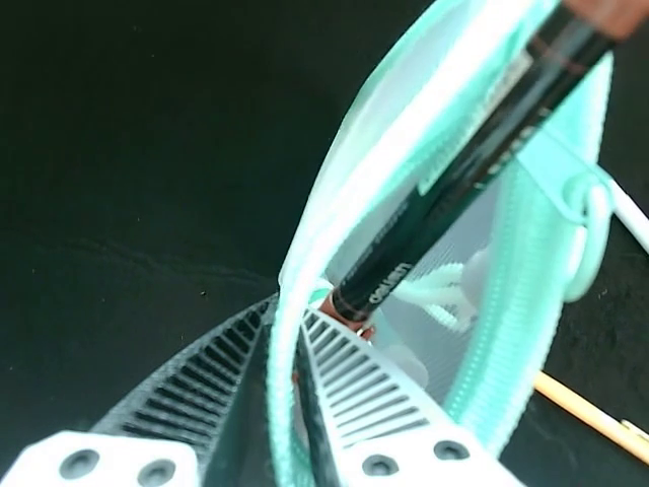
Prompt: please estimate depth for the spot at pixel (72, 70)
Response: 28.6 centimetres

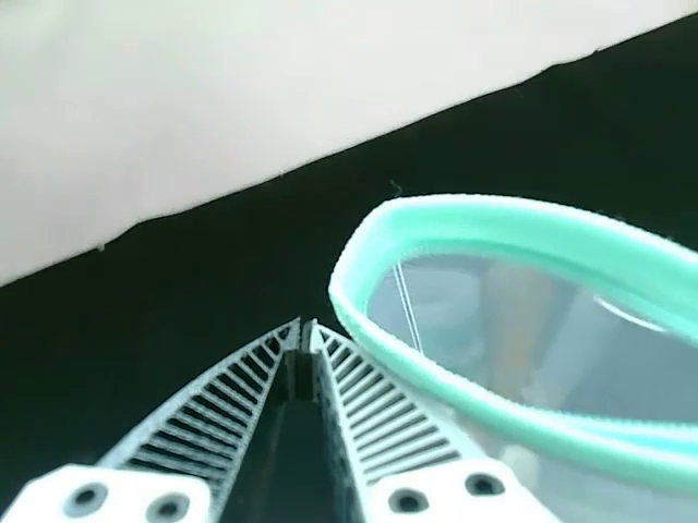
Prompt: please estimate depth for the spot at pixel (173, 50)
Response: 36.1 centimetres

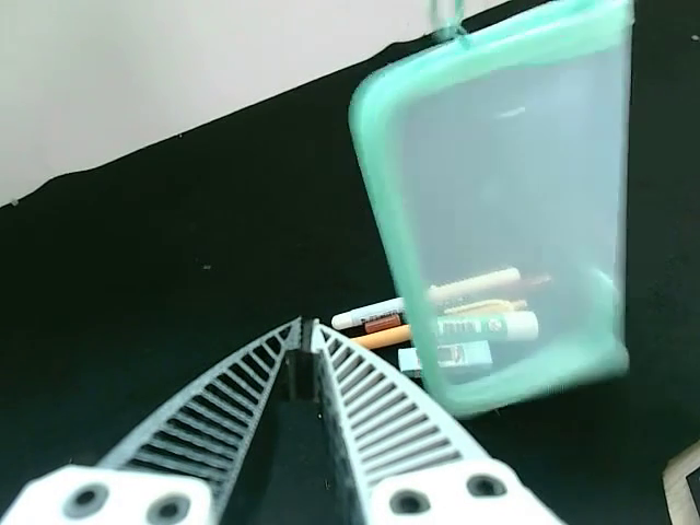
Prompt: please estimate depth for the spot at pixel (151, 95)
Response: 54.2 centimetres

